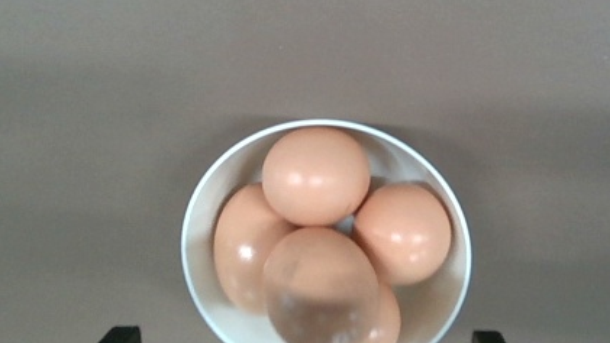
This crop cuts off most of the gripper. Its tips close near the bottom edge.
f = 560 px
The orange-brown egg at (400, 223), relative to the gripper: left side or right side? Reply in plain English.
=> The orange-brown egg at (400, 223)? right.
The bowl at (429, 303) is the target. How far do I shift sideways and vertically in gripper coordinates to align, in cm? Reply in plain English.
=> Go 4.7 cm to the right and 2.1 cm down.
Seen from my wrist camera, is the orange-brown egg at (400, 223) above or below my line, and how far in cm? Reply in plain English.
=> Shift 1.8 cm up to line up.
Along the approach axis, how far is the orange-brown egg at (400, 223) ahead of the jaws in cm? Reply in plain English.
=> Roughly 6.3 cm ahead of the tips.
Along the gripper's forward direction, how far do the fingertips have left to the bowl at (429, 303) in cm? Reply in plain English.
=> 7.8 cm from the fingertips.
